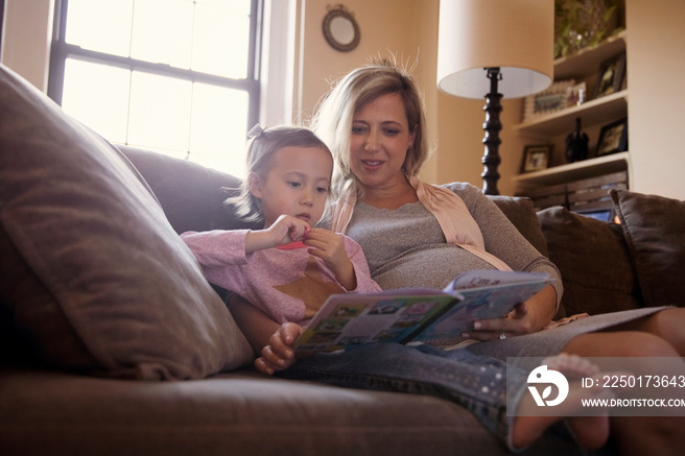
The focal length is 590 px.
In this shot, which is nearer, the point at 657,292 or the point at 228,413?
the point at 228,413

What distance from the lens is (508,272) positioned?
87 centimetres

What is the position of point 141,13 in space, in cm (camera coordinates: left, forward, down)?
(118, 346, -126)

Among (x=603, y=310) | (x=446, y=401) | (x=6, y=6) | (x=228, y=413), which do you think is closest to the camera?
(x=228, y=413)

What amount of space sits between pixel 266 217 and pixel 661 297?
4.37 feet

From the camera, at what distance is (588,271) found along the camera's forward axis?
1870 mm

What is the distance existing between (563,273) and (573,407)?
46.8 inches

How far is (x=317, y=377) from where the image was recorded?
3.13 ft

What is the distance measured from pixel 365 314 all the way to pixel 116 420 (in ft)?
1.15

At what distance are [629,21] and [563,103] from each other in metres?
0.66

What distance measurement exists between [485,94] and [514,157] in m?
1.56

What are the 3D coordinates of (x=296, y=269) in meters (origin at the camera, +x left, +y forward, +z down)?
(0.10, 1.23, 0.09)

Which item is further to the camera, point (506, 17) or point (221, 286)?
point (506, 17)

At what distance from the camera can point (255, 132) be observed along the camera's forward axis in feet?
4.50

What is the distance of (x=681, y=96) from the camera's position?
3014 mm

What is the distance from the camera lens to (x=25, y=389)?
606 mm

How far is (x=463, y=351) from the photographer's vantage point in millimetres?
984

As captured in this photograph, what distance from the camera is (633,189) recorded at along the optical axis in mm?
3247

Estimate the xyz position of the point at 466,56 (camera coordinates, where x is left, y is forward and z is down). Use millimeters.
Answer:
(-502, 2393, -694)

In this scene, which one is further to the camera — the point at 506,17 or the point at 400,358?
the point at 506,17

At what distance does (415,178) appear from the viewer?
167cm

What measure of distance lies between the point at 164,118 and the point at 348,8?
53.4 inches

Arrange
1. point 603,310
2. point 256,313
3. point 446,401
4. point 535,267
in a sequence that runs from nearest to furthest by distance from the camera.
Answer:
point 446,401 → point 256,313 → point 535,267 → point 603,310
